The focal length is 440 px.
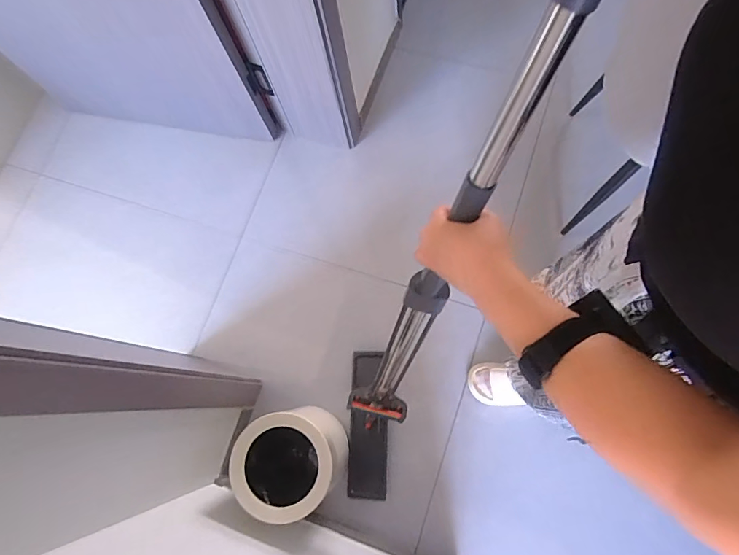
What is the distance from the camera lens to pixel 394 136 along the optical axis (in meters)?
1.498

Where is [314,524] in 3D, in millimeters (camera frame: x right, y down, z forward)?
(-144, 640, 1122)

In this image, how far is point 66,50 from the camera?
141.5cm

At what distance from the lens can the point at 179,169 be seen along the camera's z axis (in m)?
1.628

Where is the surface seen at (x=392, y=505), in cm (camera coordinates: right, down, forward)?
(6.2, 62.4, 119.3)

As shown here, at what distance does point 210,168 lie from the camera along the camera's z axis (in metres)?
1.622

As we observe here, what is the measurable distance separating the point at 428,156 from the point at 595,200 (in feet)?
1.868

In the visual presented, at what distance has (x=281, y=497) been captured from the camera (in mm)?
1105

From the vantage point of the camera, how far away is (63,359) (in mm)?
568

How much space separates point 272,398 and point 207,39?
3.440 ft

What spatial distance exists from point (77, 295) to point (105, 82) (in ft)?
2.454

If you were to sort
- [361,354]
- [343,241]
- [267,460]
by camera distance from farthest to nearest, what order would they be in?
[343,241], [361,354], [267,460]

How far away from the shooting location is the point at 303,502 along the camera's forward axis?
95.7cm

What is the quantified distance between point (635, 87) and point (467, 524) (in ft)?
3.712

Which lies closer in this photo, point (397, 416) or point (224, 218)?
point (397, 416)

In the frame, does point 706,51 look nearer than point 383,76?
Yes

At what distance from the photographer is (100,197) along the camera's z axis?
5.322 ft

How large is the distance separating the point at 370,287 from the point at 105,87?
45.88 inches

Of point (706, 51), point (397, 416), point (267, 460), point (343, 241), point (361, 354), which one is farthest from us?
point (343, 241)

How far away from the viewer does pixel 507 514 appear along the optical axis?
1.251 metres

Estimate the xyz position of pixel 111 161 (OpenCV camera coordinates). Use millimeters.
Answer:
(-951, -426, 1633)

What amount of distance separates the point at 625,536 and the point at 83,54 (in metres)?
2.205
